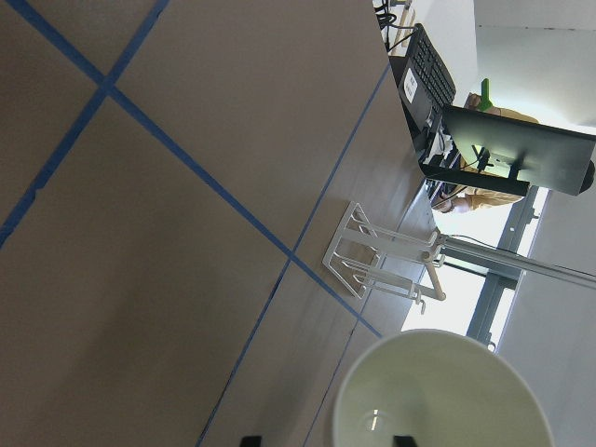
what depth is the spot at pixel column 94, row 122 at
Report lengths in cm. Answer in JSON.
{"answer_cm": 36}
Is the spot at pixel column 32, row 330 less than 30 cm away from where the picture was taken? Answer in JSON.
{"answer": false}
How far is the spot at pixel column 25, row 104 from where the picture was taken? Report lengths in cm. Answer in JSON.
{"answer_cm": 32}
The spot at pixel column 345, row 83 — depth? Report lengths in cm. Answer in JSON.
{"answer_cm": 68}
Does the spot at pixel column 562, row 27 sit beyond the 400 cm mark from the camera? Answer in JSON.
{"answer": false}
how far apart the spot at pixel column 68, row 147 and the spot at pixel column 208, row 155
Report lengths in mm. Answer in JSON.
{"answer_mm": 157}
